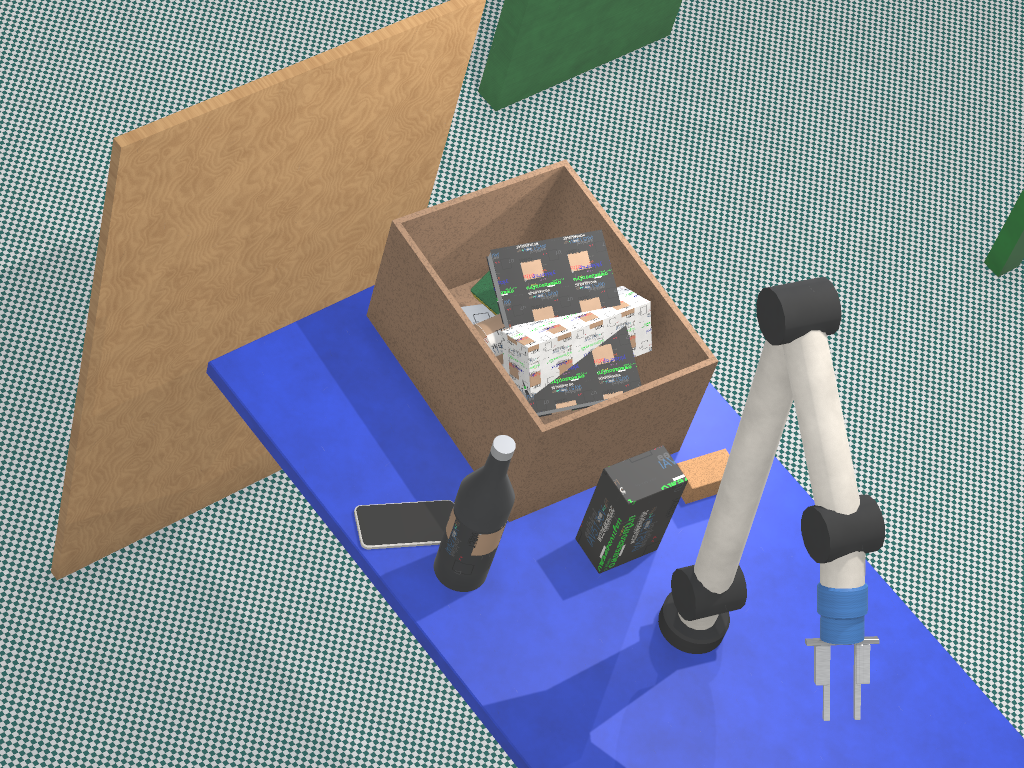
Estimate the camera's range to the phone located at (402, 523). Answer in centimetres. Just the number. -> 396
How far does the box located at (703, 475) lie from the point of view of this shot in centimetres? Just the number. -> 407
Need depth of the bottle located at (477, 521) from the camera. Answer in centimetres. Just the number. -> 378
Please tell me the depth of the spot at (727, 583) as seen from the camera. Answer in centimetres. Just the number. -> 384
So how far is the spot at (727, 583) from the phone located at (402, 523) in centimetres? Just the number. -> 46
